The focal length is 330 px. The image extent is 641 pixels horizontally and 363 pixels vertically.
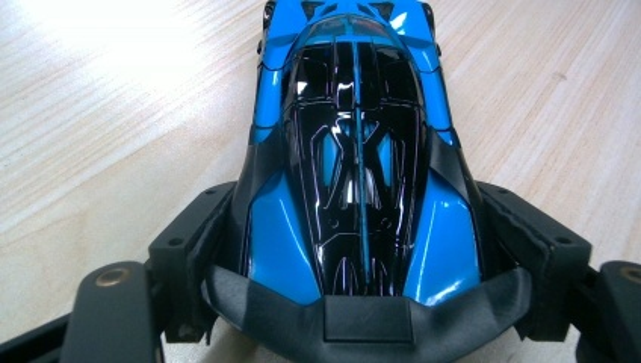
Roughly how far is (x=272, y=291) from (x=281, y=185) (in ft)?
0.10

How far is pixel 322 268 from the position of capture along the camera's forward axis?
0.08m

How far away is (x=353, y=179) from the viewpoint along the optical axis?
0.08 metres

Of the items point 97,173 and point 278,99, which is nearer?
point 278,99

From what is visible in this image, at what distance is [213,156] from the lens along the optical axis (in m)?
0.12

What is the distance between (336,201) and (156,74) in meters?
0.11

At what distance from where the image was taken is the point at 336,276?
75 millimetres

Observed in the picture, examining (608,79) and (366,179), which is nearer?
(366,179)

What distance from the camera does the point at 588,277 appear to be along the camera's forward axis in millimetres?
62

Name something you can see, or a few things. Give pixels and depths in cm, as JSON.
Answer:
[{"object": "blue toy car", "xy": [356, 152], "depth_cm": 8.5}]

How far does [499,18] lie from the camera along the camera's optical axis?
16.6 centimetres

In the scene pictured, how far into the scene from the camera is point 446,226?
7.7 cm

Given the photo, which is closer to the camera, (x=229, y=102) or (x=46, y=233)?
(x=46, y=233)

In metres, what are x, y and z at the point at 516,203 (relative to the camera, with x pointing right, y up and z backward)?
(0.046, -0.005, -0.078)

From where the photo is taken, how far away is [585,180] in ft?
0.39

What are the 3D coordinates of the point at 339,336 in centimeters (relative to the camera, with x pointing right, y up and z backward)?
(0.4, -3.0, -6.3)

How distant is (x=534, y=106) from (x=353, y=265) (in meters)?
0.11

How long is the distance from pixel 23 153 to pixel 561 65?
0.748 ft
